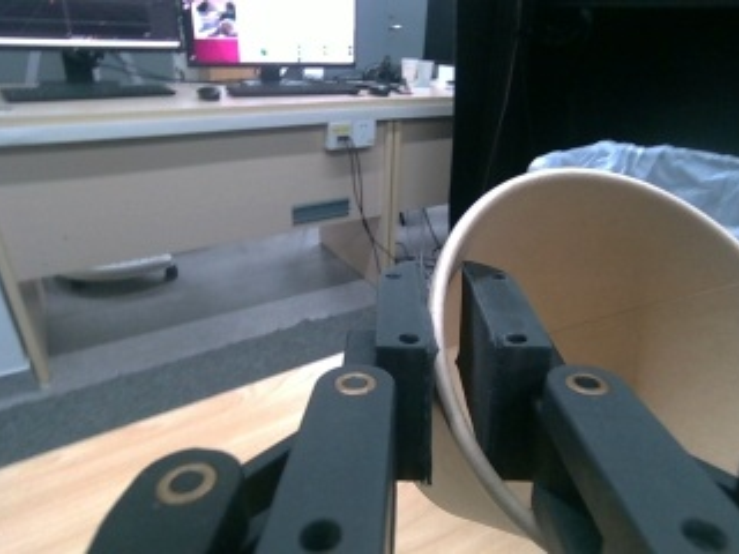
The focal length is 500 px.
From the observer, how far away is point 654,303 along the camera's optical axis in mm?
160

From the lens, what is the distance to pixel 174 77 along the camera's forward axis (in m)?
1.798

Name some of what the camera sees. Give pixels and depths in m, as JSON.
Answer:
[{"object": "cup", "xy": [640, 335], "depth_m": 0.164}]

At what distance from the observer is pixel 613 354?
6.66 inches

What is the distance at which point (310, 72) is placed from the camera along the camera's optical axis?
1921 millimetres

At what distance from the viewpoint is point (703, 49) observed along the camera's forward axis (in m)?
1.111

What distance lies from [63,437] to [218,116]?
906 millimetres

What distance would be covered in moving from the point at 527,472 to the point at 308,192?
1607 mm

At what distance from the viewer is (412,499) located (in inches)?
16.59

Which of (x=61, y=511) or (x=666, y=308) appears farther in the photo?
(x=61, y=511)

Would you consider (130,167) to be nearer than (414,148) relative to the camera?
Yes

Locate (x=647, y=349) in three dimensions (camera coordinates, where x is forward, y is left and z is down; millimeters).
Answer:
(162, -93, 24)

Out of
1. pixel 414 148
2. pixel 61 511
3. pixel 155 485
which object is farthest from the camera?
pixel 414 148

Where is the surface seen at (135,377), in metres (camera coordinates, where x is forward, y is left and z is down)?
(1.463, 0.670, 0.288)

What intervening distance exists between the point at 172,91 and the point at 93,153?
14.41 inches

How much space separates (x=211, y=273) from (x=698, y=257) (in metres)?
2.076

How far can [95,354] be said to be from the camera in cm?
155.9

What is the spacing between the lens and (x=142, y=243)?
1.453 metres
